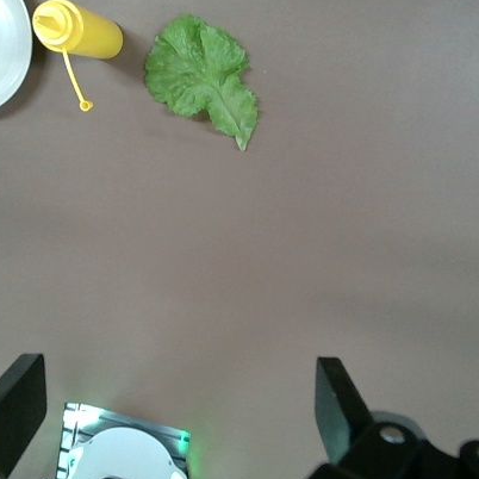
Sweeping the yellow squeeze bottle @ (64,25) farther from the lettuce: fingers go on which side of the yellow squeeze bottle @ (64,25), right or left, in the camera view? Right.
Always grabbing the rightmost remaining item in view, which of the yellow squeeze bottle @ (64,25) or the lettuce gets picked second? The yellow squeeze bottle.
